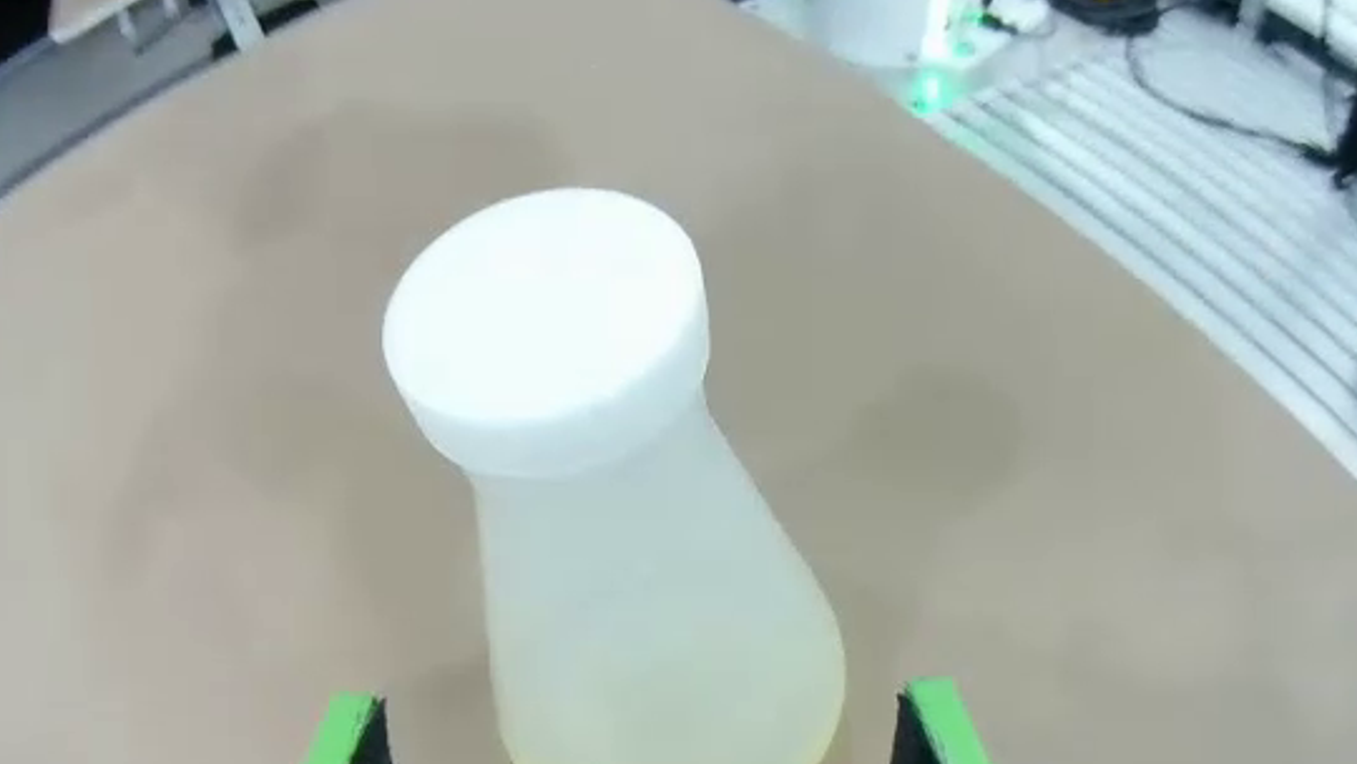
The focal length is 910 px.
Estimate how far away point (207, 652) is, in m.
0.302
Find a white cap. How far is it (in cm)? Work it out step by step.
Position in the image: (546, 325)
Endpoints: (393, 378), (702, 290)
Size in the image = sqrt((702 - 393)^2 + (378 - 290)^2) = 321 px
Actual size: about 4.7 cm
Depth = focal length * actual size / size in the image = 910 * 4.7 / 321 = 13.3 cm
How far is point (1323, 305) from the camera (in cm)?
48.2
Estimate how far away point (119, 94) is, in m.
2.597
